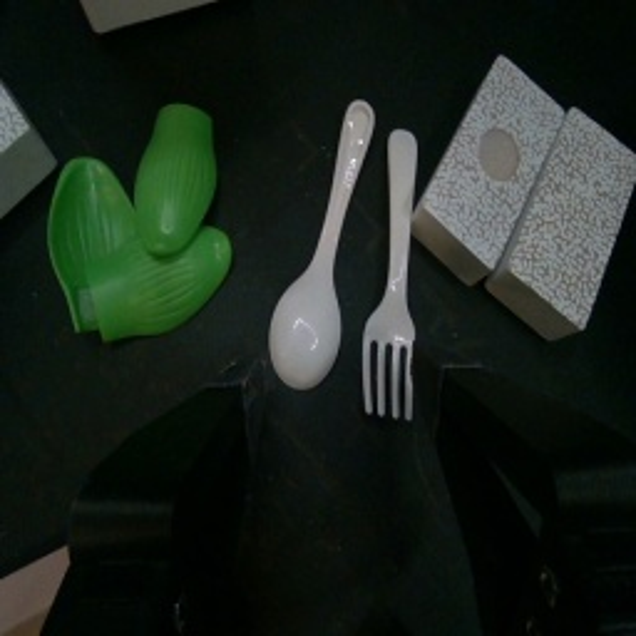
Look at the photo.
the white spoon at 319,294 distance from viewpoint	16.7 cm.
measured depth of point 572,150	17.1 cm.
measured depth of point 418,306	17.5 cm.
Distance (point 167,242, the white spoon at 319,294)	6.4 cm.
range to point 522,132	17.1 cm.
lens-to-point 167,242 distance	15.9 cm.
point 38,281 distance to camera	16.9 cm.
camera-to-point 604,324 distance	17.7 cm.
